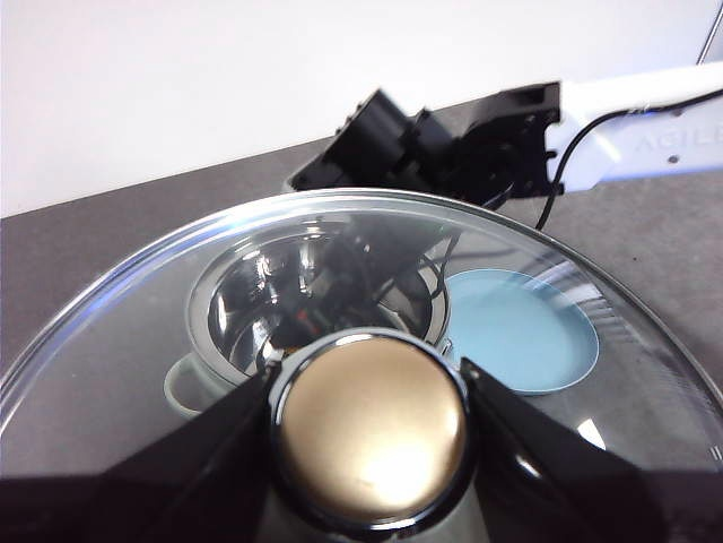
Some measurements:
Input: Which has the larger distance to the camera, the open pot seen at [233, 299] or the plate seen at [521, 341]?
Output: the plate
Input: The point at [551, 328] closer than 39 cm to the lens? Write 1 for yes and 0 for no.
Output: 0
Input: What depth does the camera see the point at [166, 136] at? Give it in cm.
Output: roughly 82.3 cm
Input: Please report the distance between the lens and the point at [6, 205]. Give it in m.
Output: roughly 0.755 m
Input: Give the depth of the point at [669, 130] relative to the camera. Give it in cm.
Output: roughly 34.3 cm
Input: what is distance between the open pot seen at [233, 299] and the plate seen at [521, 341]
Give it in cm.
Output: roughly 45.9 cm
